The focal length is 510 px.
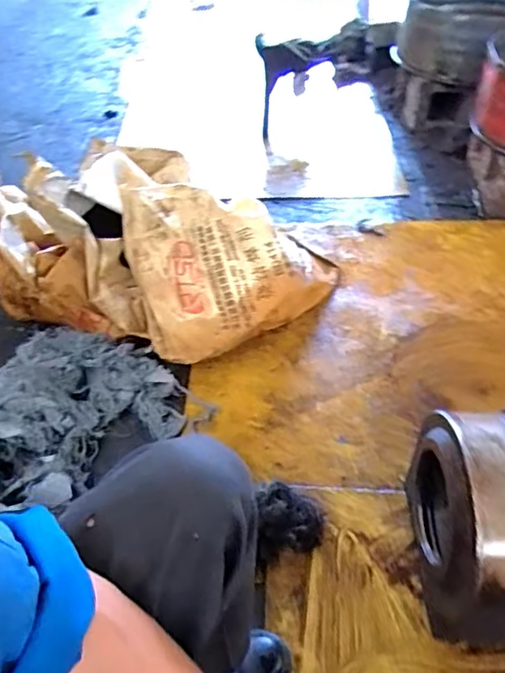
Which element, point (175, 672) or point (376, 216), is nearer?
point (175, 672)

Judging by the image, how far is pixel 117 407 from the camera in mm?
1069

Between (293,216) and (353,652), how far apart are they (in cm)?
116.6

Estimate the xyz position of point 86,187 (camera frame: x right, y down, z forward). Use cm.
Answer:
(-36.5, -32.6, 112.3)

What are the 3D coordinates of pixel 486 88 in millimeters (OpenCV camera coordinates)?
(666, -704, 1504)

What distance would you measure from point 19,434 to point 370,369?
2.429 feet

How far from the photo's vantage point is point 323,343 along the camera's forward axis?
122.4cm

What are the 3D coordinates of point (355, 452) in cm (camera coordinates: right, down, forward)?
(20.4, 23.1, 102.2)

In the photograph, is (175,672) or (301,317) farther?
(301,317)

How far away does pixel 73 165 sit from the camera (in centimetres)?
192.6

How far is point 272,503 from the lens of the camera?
2.858 ft

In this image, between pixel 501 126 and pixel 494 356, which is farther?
pixel 501 126

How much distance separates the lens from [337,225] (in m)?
1.55

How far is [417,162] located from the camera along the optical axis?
181.7cm

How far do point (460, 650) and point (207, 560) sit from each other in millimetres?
572

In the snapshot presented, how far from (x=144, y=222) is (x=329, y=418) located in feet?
1.82

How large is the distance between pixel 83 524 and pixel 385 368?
33.73 inches

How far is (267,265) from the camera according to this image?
1158 millimetres

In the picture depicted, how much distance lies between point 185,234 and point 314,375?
42.1 centimetres

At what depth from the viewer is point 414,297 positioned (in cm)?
132.1

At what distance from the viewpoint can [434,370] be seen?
1.17m

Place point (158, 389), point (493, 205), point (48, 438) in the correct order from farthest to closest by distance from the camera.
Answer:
point (493, 205) → point (158, 389) → point (48, 438)

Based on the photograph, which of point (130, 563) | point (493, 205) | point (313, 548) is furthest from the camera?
point (493, 205)
